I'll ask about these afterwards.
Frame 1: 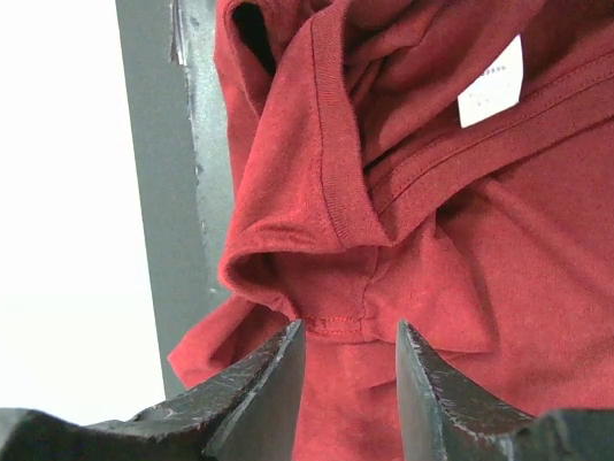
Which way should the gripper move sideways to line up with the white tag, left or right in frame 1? Right
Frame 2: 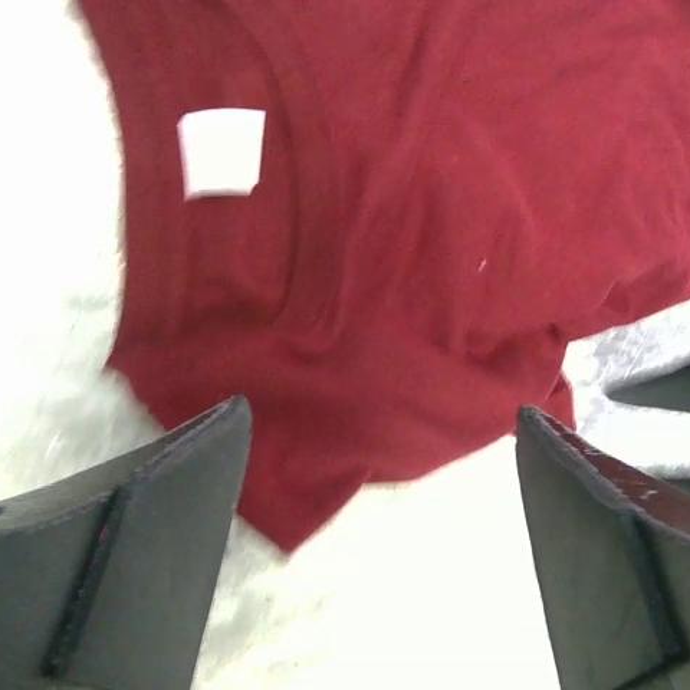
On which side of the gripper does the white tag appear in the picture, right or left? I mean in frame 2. Left
